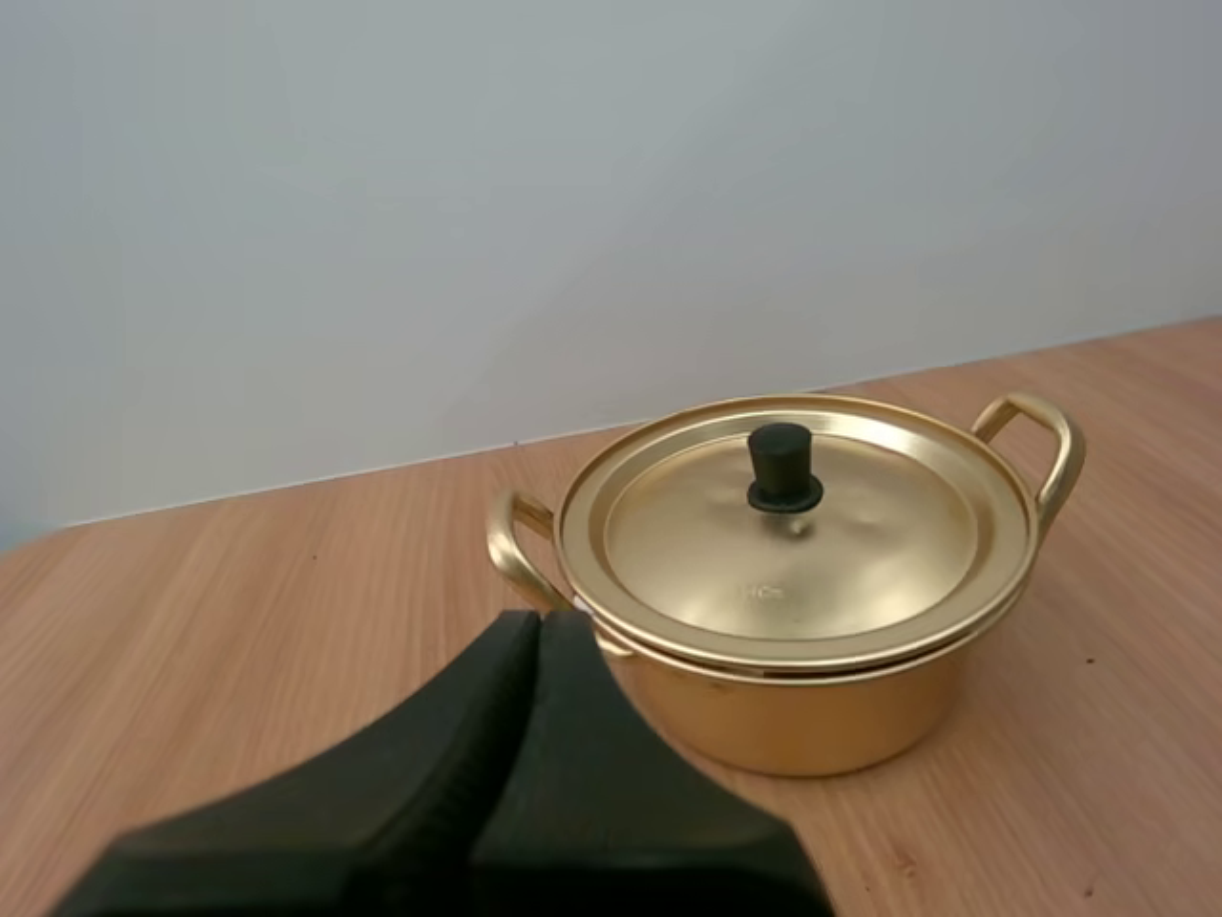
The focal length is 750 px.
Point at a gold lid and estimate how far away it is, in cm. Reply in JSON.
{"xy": [919, 539], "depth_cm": 25.0}
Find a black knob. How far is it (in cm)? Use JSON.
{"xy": [783, 488], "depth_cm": 26.3}
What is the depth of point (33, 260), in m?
0.409
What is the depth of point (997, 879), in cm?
21.8
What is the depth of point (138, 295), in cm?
42.6
